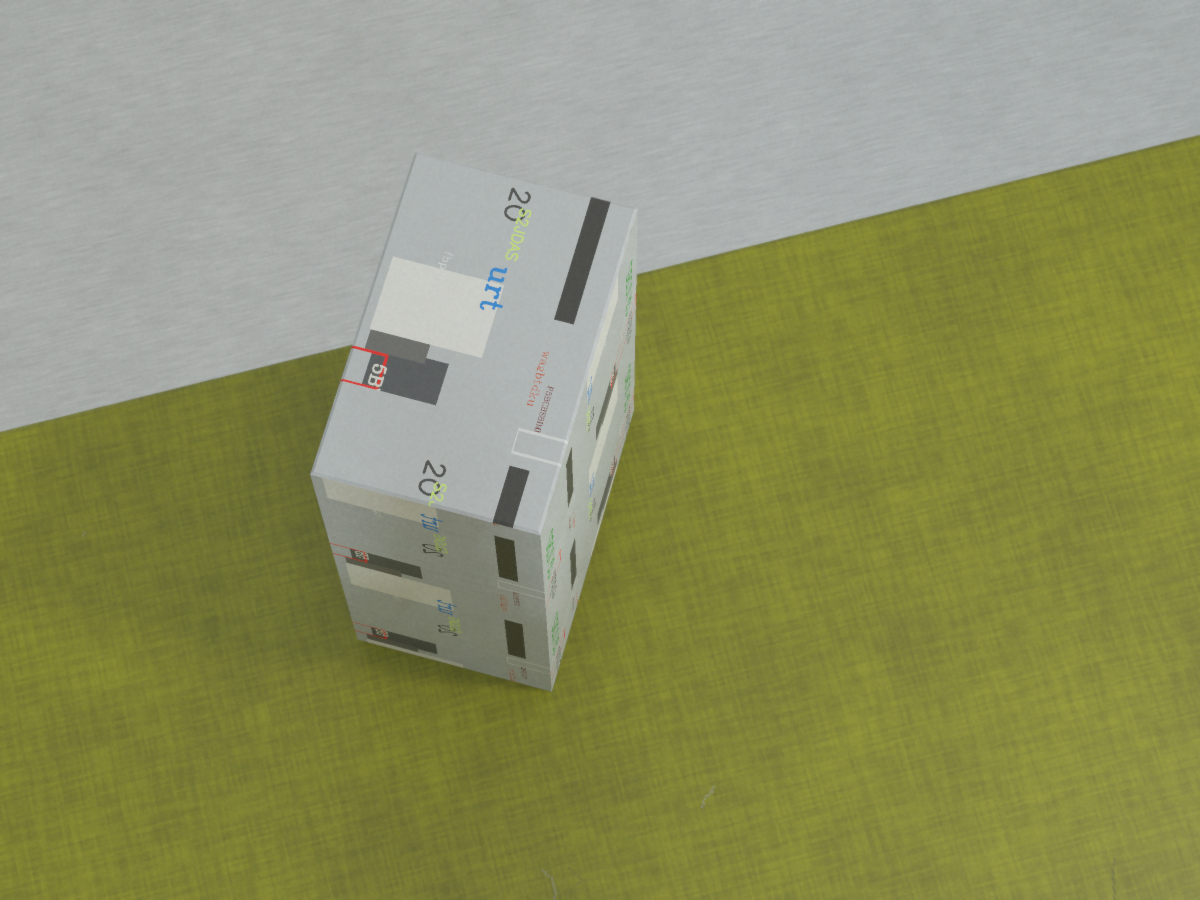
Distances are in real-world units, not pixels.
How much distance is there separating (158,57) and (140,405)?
111.9cm

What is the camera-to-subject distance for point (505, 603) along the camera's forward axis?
2.777 ft

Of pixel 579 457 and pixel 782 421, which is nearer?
pixel 579 457

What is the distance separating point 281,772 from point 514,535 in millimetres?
168

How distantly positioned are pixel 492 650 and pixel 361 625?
0.138 ft

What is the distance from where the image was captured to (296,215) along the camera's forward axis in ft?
6.56

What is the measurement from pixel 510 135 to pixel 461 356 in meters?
1.24

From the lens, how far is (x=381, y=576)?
0.85 metres

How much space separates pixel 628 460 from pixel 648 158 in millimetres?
1081

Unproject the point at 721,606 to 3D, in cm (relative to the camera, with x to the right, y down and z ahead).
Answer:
(3.6, 4.7, 93.3)

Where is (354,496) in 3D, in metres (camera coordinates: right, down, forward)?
(-0.062, 0.012, 0.791)

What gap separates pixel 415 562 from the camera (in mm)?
833

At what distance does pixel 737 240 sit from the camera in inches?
78.47

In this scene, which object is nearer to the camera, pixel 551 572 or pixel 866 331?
pixel 551 572

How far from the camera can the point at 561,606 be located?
2.900 ft

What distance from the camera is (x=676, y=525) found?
0.94 metres

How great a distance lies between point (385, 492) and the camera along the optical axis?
781 millimetres

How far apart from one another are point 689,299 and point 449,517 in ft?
0.66

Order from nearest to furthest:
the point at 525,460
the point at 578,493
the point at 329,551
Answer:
the point at 525,460
the point at 578,493
the point at 329,551

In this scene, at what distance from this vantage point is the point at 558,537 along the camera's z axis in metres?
0.82

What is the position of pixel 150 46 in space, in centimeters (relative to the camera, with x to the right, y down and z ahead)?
(-29.4, -26.4, 204.0)

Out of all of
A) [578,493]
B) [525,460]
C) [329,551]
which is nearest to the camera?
[525,460]
